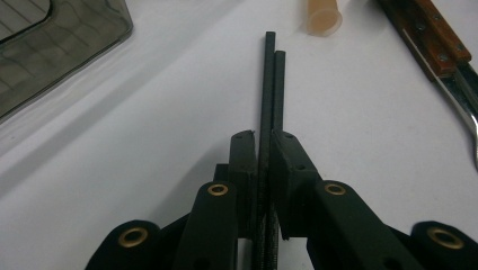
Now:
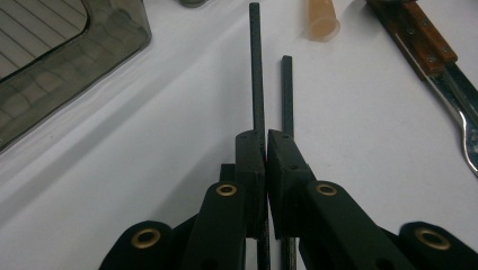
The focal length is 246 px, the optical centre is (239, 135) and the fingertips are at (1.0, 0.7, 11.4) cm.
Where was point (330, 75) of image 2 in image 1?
[330, 74]
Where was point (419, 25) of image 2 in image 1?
[430, 20]
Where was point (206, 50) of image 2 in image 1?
[194, 43]
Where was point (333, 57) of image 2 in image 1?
[333, 54]
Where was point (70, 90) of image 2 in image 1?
[36, 85]
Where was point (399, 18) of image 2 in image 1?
[408, 12]
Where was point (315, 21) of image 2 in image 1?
[314, 13]
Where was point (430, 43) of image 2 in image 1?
[441, 40]
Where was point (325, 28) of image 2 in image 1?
[325, 21]
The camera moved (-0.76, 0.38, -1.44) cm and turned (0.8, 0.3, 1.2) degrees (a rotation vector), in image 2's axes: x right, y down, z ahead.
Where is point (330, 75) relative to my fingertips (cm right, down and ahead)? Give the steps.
Same point in image 1: (330, 74)
Lens distortion: small
Without the rotation = (330, 74) rotated by (-0.8, -0.3, -1.2) degrees = (327, 76)
Shift in x = 327 − 330 = -3 px, too small to triangulate
Estimated depth ≈ 16.4 cm
Right of the camera = (x − centre x) × depth / focal length = (330 − 239) × 16.4 / 246 = 6.1 cm
Down from the camera = (y − centre y) × depth / focal length = (75 − 135) × 16.4 / 246 = -4.0 cm
Offset = (right, down, depth) − fingertips = (6.1, -4.0, 16.4) − (1.0, 0.7, 11.4) = (5.1, -4.7, 5.0) cm
Is that point where the fingertips would close? no
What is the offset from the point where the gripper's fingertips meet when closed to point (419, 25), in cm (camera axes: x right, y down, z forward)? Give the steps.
Same point in image 1: (430, 20)
Lens distortion: small
Without the rotation = (430, 20) rotated by (-0.8, -0.3, -1.2) degrees = (424, 21)
Shift in x = 424 − 419 = 5 px, too small to triangulate
Estimated depth ≈ 17.9 cm
Right of the camera ≈ 13.3 cm
Down from the camera ≈ -8.1 cm
Offset = (right, down, depth) − fingertips = (13.3, -8.1, 17.9) − (1.0, 0.7, 11.4) = (12.3, -8.8, 6.5) cm
Is that point where the fingertips would close? no
